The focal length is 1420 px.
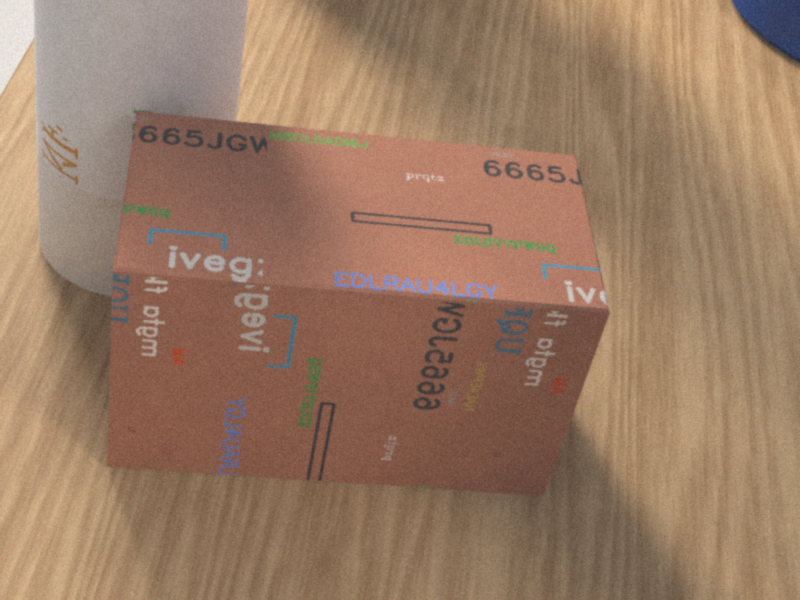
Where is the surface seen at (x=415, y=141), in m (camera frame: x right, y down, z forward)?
(0.004, -0.045, 0.401)

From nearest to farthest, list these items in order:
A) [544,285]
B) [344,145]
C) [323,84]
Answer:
[544,285]
[344,145]
[323,84]

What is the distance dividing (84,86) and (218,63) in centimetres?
3.8

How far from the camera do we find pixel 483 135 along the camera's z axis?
0.54 metres

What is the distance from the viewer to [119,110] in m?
0.40

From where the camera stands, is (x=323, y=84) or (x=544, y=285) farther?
(x=323, y=84)

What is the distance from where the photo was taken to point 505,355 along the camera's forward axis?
37.2 cm

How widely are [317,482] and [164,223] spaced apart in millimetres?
92

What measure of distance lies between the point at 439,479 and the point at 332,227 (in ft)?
0.28

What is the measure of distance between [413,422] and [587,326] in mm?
57

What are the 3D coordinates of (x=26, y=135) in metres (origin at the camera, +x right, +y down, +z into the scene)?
(-0.130, -0.057, 0.496)

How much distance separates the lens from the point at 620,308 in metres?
0.48

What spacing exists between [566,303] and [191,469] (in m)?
0.12

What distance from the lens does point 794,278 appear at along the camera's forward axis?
0.51m

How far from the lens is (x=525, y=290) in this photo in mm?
363

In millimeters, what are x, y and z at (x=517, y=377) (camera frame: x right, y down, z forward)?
(31, 21, 378)

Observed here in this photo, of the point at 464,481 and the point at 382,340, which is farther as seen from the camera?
the point at 464,481

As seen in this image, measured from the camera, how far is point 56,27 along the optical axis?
0.39 metres

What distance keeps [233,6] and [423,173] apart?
0.229 feet

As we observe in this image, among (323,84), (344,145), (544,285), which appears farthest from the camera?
(323,84)

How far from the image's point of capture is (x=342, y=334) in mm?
364

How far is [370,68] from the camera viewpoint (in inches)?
21.99

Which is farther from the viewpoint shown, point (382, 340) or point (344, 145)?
point (344, 145)
